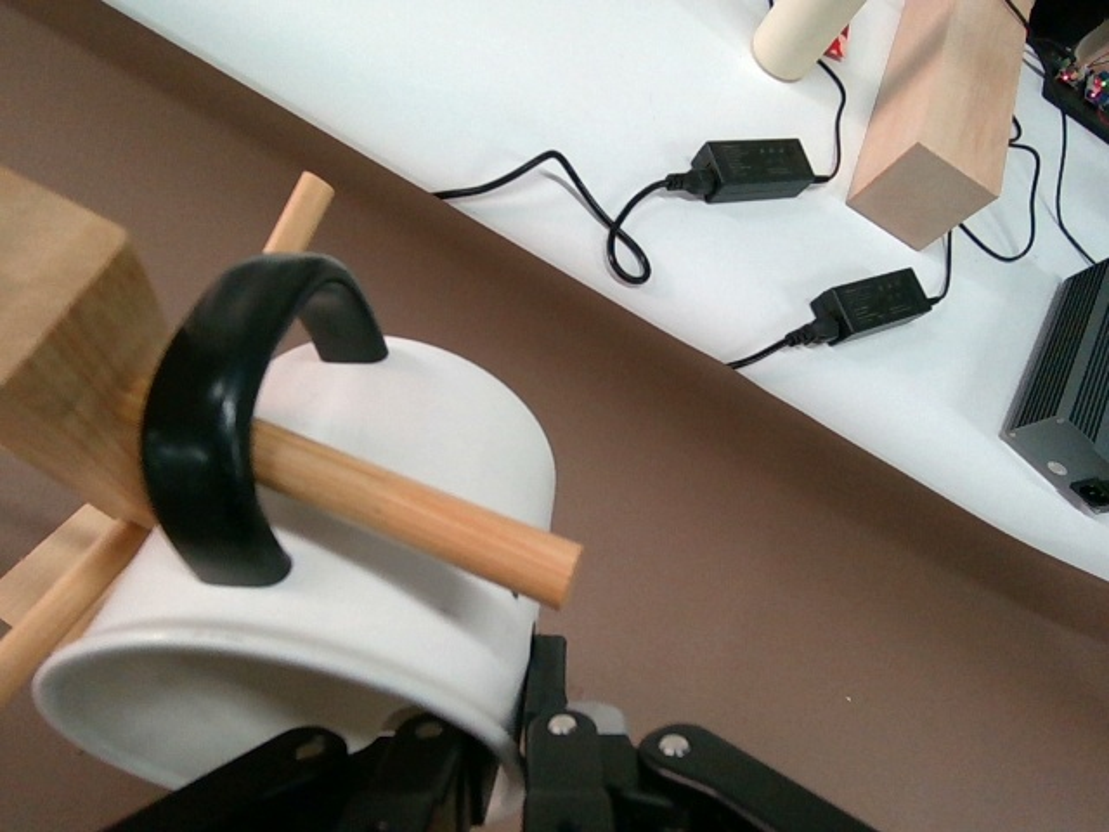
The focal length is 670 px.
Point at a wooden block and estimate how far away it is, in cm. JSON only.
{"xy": [933, 151], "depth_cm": 58.0}
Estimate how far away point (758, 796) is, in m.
0.10
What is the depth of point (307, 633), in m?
0.10
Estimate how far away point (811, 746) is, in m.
0.46
